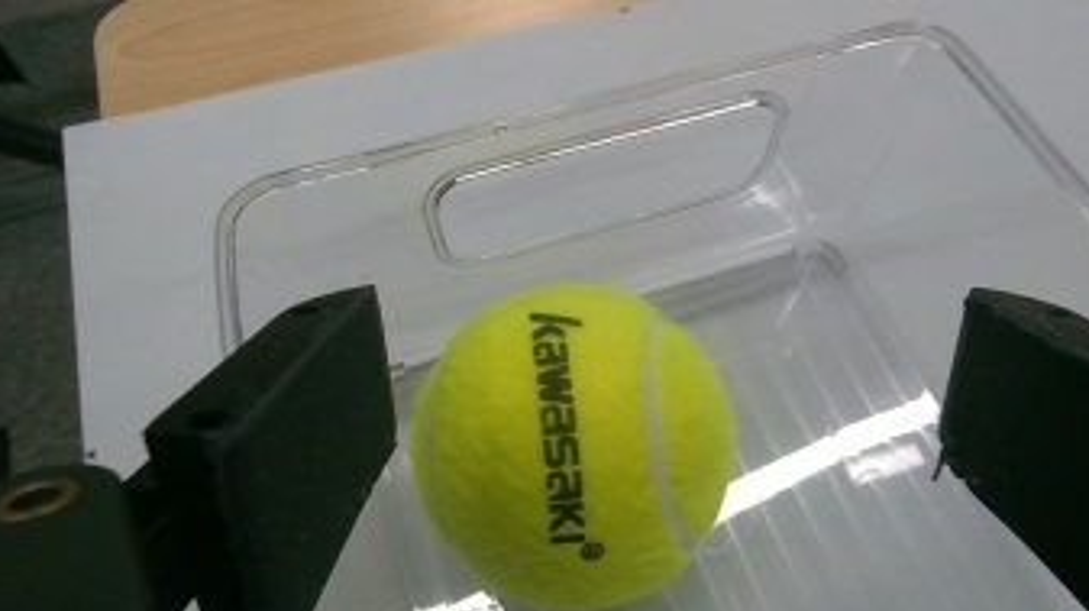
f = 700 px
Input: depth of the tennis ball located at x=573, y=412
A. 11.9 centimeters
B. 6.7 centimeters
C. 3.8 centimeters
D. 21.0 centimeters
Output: A.
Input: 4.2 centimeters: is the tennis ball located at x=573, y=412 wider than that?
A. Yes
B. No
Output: A.
